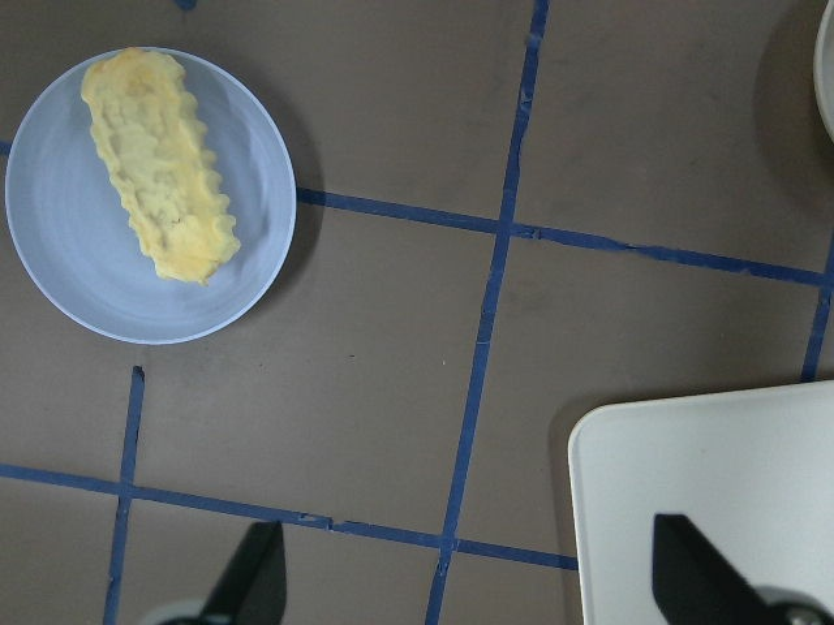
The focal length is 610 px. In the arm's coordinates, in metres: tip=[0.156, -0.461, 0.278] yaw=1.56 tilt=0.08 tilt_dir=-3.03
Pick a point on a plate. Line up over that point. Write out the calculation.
Plate: at (78, 261)
Where the gripper would land: (441, 379)
Error right in the picture ≈ -0.258 m
Error up in the picture ≈ 0.091 m
Picture right, in the arm's axes = (cos(yaw), sin(yaw)) = (cos(1.56), sin(1.56)) = (0.011, 1.000)
Picture up, in the arm's axes = (-sin(yaw), cos(yaw)) = (-1.000, 0.011)
Move = error right · picture right + error up · picture up = -0.258 · (0.011, 1.000) + 0.091 · (-1.000, 0.011) = (-0.094, -0.257) m
New position = tip + move = (0.156, -0.461) + (-0.094, -0.257) = (0.062, -0.718) m
Length of the move = √((-0.094)² + (-0.257)²) = 0.274 m
Lined up before the move (within 0.02 m)? 0.274 ≥ 0.02, so no
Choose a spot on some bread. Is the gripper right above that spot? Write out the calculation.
Bread: at (158, 162)
Where the gripper would land: (441, 379)
Error right in the picture ≈ -0.179 m
Error up in the picture ≈ 0.150 m
Picture right, in the arm's axes = (cos(yaw), sin(yaw)) = (cos(1.56), sin(1.56)) = (0.011, 1.000)
Picture up, in the arm's axes = (-sin(yaw), cos(yaw)) = (-1.000, 0.011)
Move = error right · picture right + error up · picture up = -0.179 · (0.011, 1.000) + 0.150 · (-1.000, 0.011) = (-0.152, -0.177) m
New position = tip + move = (0.156, -0.461) + (-0.152, -0.177) = (0.004, -0.638) m
Length of the move = √((-0.152)² + (-0.177)²) = 0.233 m
Lined up (within 0.02 m)? 0.233 ≥ 0.02, so no
